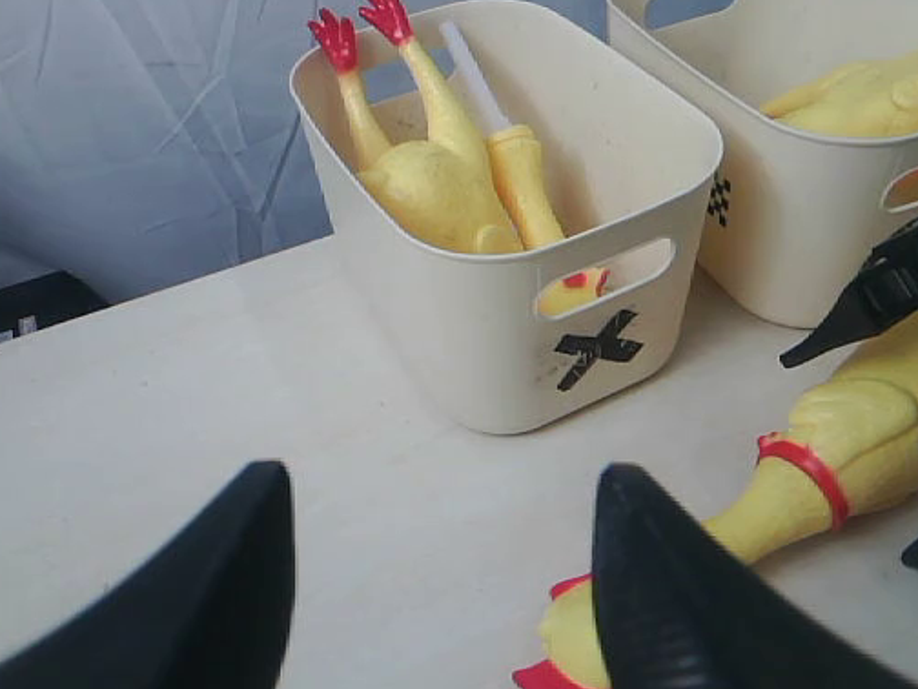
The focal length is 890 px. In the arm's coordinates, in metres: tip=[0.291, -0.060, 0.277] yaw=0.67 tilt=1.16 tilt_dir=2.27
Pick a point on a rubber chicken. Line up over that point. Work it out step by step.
Rubber chicken: pixel (846, 458)
Spot straight below the gripper: below the picture
Offset right in the picture ≈ 0.167 m
Offset up in the picture ≈ 0.175 m
Picture right, in the arm's axes = (cos(yaw), sin(yaw)) = (cos(0.67), sin(0.67)) = (0.784, 0.621)
Picture up, in the arm's axes = (-sin(yaw), cos(yaw)) = (-0.621, 0.784)
Move = offset right × picture right + offset up × picture up = 0.167 × (0.784, 0.621) + 0.175 × (-0.621, 0.784) = (0.022, 0.241) m
Target = tip + move = (0.291, -0.060) + (0.022, 0.241) = (0.313, 0.181) m
Length of the move = √(0.022² + 0.241²) = 0.242 m
Lined up to begin with (within 0.02 m)? 0.242 ≥ 0.02, so no
